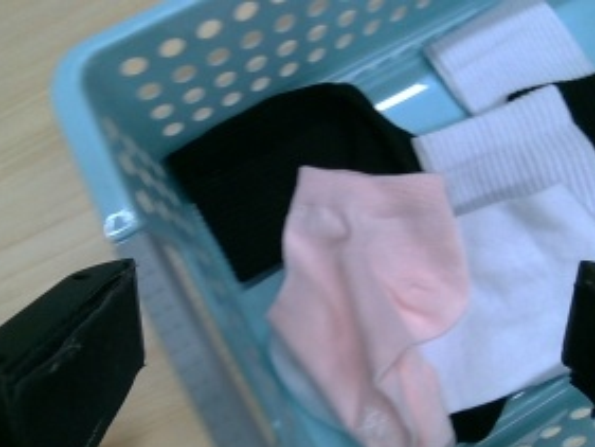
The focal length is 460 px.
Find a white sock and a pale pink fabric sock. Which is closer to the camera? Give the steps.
White sock: pixel (511, 51), depth ~ 23.2 cm
Pale pink fabric sock: pixel (371, 297), depth ~ 19.3 cm
Depths: 19.3 < 23.2
Closer to the camera: pale pink fabric sock
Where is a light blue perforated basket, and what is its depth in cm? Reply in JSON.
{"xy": [166, 75], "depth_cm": 17.5}
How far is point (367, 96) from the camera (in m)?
0.233
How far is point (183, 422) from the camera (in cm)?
21.0
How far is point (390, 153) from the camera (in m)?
0.210
